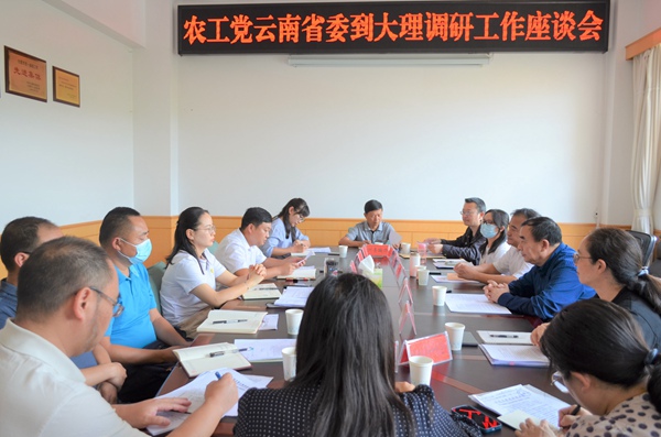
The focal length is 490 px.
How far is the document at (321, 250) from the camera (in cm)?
450.2
